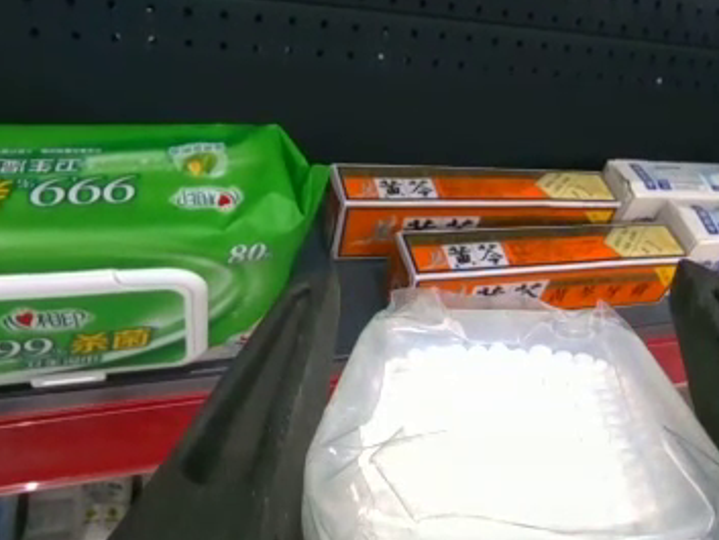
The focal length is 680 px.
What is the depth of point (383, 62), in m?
0.554
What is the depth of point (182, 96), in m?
0.483
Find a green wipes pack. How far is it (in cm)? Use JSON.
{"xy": [33, 255], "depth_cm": 23.8}
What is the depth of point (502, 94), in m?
0.591
